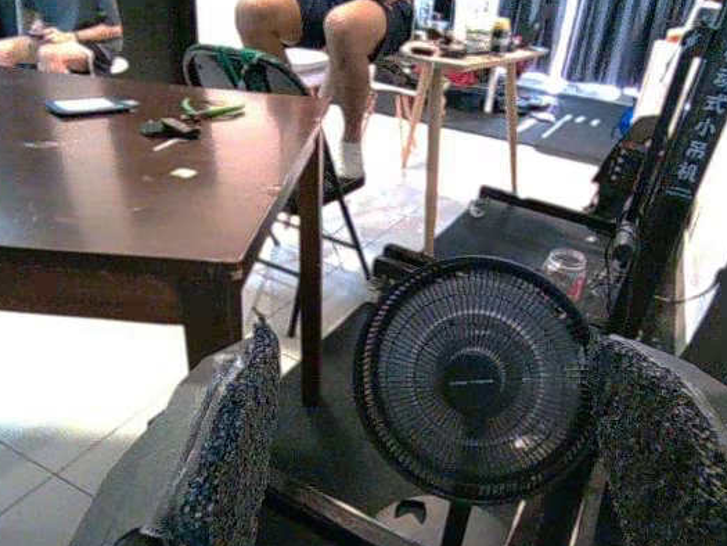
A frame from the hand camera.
### Find the distance between the keys near (171, 129) and the camera. Reply in plain English.
Maybe 80.2 centimetres.

### Between point (499, 356) and point (45, 273), which is nearer the lens? Reply in plain English.
Point (45, 273), it seems.

### How long would a straight line from the keys near (171, 129) to point (410, 280) be? Reply in plain English.
About 39.1 centimetres, straight-line.

### I want to know how far point (310, 144) is from the camera. Reply in plain English.
84.3 centimetres or so.

### Please determine how far apart point (518, 363) and point (625, 308) are. Reply in plain English.
I get 32.9 centimetres.

